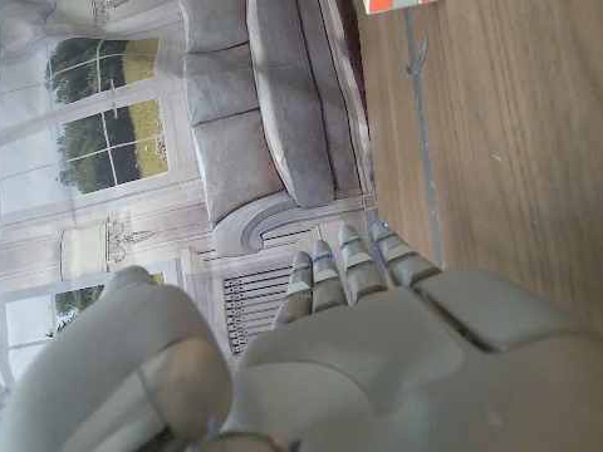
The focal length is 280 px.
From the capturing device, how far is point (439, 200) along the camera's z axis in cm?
26.0

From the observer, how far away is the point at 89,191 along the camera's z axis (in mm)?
595

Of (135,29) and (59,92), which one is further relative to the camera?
(135,29)

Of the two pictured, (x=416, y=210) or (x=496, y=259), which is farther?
(x=416, y=210)

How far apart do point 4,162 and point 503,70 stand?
3.045 ft

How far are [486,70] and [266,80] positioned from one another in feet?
1.632

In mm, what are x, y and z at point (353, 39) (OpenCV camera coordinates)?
(109, -366, 618)

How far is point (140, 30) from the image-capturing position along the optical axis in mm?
675

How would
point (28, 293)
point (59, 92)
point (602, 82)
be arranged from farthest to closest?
point (59, 92), point (28, 293), point (602, 82)

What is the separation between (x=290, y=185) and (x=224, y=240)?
17.0 centimetres

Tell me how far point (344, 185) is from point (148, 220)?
418mm

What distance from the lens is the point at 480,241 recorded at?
0.650 ft

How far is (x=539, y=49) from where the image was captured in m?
0.137

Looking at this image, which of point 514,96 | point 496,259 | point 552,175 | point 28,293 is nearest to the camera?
point 552,175

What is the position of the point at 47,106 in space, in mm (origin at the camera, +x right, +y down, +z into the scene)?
(-593, -256, 615)

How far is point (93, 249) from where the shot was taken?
578 mm

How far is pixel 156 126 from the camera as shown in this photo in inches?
23.15

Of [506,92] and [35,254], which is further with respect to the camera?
[35,254]

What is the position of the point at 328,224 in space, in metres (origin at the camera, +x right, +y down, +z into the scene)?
(0.051, -0.003, 0.553)

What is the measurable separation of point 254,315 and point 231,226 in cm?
17.0

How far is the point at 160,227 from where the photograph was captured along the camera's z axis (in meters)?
0.575

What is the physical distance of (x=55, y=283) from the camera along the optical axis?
0.566 metres

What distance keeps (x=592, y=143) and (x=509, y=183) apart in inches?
1.94
